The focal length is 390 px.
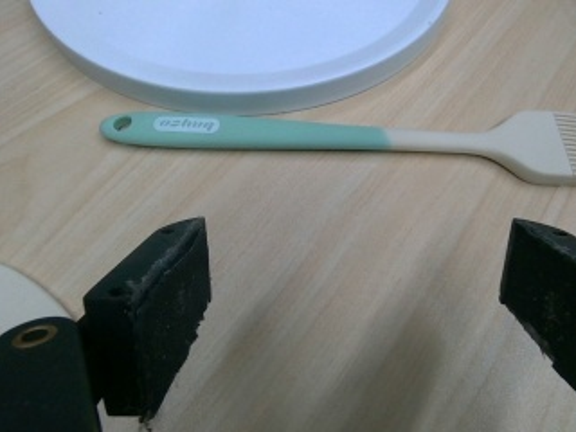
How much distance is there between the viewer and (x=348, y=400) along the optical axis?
111mm

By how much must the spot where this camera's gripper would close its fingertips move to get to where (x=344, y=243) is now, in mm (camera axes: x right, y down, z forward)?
(0, 2, 21)

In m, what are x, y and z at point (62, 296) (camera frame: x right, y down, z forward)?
(-0.071, 0.025, 0.130)

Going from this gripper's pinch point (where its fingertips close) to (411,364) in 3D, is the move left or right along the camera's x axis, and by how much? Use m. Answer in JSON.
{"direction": "right", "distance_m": 0.017}

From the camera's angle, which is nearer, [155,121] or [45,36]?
[155,121]

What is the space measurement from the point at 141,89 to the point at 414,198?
0.115 metres

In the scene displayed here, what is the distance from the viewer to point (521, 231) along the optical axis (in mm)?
80

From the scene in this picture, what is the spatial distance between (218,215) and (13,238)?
69mm

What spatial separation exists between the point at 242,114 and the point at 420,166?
7.4 centimetres

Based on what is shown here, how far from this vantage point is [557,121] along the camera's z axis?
144mm

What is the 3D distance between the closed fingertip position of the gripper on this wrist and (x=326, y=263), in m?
0.021

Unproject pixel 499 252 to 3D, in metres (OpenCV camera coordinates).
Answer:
(0.073, 0.013, 0.129)

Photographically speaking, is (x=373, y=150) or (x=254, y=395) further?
(x=373, y=150)

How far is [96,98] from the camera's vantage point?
0.168m

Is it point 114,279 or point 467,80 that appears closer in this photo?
point 114,279

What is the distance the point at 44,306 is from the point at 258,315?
67 mm

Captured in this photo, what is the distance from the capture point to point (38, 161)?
0.507 feet

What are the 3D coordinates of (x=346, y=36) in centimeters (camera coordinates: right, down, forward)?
(2.6, -7.8, 16.8)

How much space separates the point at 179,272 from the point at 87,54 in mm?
129

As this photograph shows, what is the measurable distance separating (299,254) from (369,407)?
0.169ft

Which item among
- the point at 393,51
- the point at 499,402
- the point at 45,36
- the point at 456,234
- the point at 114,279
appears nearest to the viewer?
the point at 114,279

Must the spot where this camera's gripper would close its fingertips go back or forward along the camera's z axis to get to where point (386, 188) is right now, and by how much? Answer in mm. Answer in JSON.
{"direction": "forward", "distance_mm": 31}

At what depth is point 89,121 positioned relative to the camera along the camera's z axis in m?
0.162

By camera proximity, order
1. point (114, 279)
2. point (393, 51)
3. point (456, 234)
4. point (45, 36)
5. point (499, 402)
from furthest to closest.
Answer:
1. point (45, 36)
2. point (393, 51)
3. point (456, 234)
4. point (499, 402)
5. point (114, 279)

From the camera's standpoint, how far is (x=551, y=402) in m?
0.107

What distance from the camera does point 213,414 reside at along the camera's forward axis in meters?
0.112

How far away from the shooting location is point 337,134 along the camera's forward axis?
147 mm
